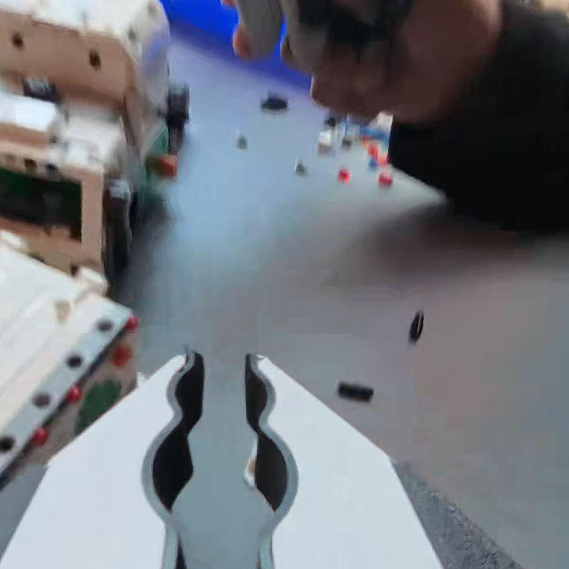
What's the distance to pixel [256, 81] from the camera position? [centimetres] Close to 47.8 centimetres.
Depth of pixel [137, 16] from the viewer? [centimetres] It's about 25.6 centimetres away.
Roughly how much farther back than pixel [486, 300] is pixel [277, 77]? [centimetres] About 16.9 centimetres.
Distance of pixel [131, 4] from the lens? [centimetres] The depth is 26.0 centimetres.
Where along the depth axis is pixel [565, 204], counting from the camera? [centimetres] That's 38.6 centimetres.
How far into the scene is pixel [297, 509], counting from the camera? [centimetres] That's 8.0 centimetres.
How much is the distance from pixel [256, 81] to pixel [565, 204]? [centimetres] I get 25.0 centimetres.
